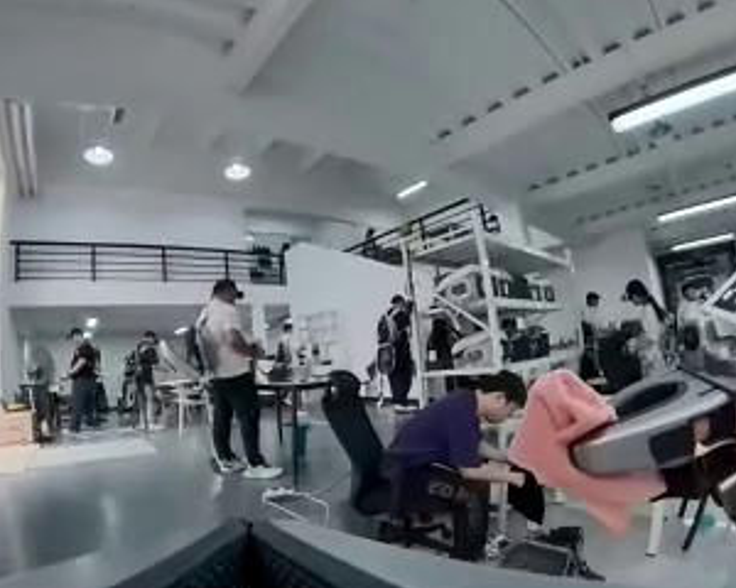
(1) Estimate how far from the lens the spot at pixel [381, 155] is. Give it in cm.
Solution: 276.4 cm
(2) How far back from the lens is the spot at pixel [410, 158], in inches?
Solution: 118.1 in
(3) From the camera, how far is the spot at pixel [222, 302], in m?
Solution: 2.698 m
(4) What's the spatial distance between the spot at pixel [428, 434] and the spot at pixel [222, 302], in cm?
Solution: 180.8 cm
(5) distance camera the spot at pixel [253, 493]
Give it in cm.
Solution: 213.6 cm
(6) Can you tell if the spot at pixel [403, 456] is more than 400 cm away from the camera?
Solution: nope
